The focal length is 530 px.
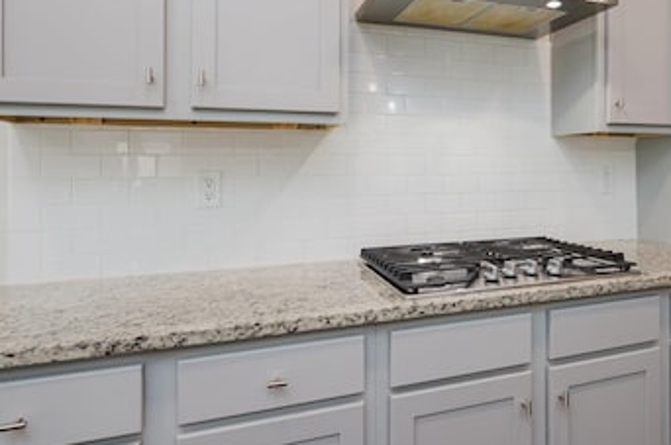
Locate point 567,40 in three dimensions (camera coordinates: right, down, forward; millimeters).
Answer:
(1004, -788, 2092)

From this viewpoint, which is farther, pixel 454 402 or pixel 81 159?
pixel 81 159

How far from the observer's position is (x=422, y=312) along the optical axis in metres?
1.46

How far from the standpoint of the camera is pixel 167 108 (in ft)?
5.38

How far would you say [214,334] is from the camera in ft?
4.47

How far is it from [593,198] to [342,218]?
120 cm

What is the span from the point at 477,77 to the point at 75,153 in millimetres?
1492

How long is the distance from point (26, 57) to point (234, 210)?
0.76 m

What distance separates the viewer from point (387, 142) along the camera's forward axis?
212 cm

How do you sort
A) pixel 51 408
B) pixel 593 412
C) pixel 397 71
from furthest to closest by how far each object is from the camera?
pixel 397 71, pixel 593 412, pixel 51 408

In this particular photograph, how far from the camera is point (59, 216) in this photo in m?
1.90

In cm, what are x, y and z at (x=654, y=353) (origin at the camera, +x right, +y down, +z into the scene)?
(107, 44, 169)

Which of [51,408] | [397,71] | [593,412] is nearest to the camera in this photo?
[51,408]

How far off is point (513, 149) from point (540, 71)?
382mm

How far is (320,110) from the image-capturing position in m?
1.70

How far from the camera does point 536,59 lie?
2.20 meters

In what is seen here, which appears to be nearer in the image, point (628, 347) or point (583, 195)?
point (628, 347)

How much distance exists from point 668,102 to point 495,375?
139cm

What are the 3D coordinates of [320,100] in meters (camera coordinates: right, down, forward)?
(-0.04, -0.39, 1.70)

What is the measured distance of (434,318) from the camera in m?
1.50

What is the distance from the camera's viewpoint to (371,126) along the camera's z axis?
2.09 meters

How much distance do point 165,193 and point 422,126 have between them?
0.98 metres

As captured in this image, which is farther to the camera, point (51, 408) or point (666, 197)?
point (666, 197)
